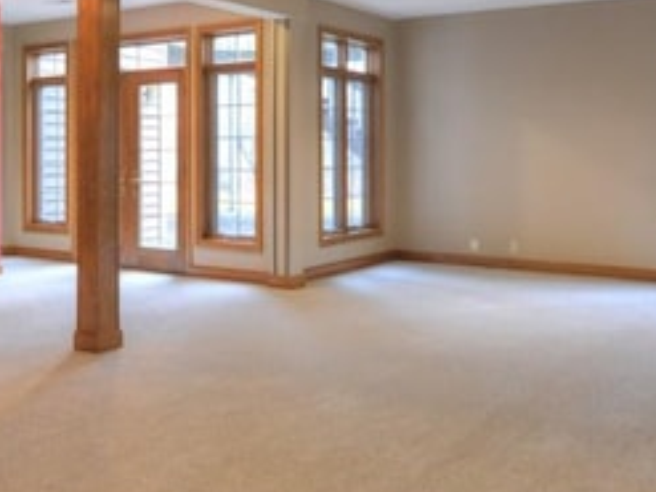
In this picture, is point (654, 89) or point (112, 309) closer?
point (112, 309)

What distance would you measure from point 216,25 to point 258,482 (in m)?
5.39

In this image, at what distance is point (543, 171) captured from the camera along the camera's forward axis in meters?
8.76

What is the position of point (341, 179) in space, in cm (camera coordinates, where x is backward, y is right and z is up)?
(-855, 10, 67)

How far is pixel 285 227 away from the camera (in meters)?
7.53

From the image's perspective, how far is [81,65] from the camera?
192 inches

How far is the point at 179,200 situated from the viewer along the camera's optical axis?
318 inches

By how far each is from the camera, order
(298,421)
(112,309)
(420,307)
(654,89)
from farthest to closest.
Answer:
(654,89) → (420,307) → (112,309) → (298,421)

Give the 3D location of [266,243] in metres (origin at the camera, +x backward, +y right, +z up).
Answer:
(-7.64, -0.57, 0.03)

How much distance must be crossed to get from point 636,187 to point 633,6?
1.65m

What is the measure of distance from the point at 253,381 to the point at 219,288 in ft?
9.63

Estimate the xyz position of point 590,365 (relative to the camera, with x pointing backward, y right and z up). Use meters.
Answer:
(-5.15, 1.41, -0.64)

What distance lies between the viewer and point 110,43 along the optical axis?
488 centimetres

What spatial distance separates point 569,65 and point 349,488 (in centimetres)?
633

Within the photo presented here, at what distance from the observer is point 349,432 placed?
3824 millimetres

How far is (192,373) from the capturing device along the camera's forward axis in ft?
15.3

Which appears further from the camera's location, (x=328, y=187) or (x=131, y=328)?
(x=328, y=187)

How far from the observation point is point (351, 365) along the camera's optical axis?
16.2 ft

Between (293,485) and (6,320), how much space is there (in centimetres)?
338

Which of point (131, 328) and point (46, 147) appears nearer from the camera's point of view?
point (131, 328)

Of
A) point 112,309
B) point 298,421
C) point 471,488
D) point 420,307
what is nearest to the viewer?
point 471,488

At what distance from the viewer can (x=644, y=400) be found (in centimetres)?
451

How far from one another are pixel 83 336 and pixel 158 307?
4.81ft
